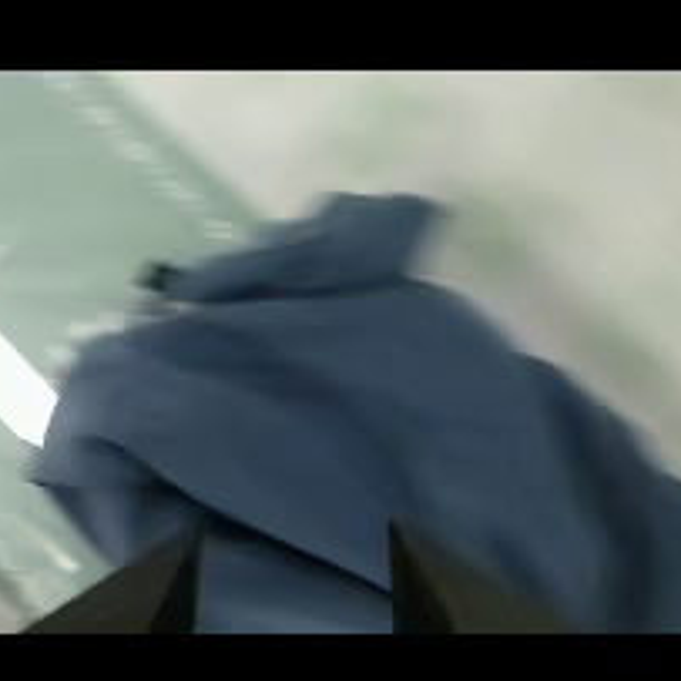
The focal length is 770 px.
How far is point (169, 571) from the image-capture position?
15.2cm

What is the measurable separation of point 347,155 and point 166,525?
178 millimetres

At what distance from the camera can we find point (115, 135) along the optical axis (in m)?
0.404

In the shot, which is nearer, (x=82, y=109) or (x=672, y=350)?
(x=672, y=350)

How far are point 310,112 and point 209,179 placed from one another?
61 mm

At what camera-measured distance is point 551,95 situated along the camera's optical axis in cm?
31.3

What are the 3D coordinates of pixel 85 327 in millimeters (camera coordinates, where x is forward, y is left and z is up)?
(414, 139, 8)

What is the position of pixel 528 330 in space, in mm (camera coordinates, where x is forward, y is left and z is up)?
(320, -76, 4)

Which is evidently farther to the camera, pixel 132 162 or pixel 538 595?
pixel 132 162

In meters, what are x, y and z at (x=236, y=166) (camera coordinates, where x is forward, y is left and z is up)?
(0.374, 0.050, 0.084)

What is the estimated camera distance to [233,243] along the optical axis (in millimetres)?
375

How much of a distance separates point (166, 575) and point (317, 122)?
252 mm

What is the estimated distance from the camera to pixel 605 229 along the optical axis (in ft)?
1.005

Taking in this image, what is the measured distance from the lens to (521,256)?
12.55 inches

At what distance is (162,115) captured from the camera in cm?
39.1

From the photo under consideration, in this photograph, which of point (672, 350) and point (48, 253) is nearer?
point (672, 350)

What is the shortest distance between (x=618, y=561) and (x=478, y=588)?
0.169 m

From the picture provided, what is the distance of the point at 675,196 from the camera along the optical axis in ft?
0.972

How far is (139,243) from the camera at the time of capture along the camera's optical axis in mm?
399

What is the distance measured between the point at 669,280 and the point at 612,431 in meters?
0.060

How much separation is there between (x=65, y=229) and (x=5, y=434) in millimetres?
126
